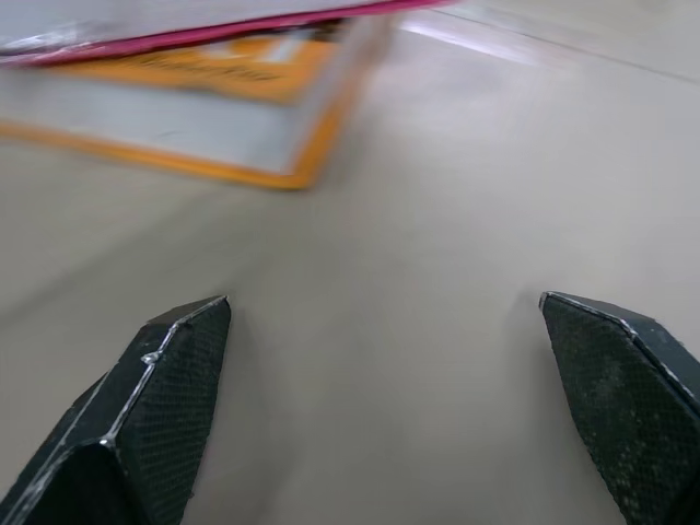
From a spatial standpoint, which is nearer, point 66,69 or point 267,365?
point 267,365

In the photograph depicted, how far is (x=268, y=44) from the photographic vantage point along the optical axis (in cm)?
12.6

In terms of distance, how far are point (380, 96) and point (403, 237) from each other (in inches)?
2.97

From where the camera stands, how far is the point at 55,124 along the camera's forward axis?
128 millimetres

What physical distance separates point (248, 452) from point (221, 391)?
0.015 meters

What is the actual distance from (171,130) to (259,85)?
0.029 metres

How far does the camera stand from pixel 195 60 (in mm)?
121

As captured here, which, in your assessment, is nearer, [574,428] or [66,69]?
[574,428]

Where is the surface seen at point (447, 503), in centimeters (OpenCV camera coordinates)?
(1.9, 4.5, 8.0)

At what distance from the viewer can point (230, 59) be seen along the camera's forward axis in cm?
12.2

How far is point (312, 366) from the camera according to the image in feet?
0.319

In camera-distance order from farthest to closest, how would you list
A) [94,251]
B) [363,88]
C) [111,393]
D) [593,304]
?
1. [363,88]
2. [94,251]
3. [593,304]
4. [111,393]

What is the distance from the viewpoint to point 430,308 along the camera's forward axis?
0.355 feet

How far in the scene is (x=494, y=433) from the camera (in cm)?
8.8

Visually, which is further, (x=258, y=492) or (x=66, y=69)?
(x=66, y=69)

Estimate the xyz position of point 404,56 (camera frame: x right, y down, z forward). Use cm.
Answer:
(2.7, -9.4, 19.5)

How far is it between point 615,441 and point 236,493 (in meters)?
0.068

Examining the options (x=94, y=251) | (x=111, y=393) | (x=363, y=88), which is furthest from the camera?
(x=363, y=88)

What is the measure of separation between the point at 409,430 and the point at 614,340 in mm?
42

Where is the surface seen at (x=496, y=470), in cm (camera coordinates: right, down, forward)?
(3.0, 4.1, 8.3)

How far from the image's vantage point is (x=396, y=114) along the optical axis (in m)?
0.162

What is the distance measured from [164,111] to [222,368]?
75 mm

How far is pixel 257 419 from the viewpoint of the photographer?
0.090m
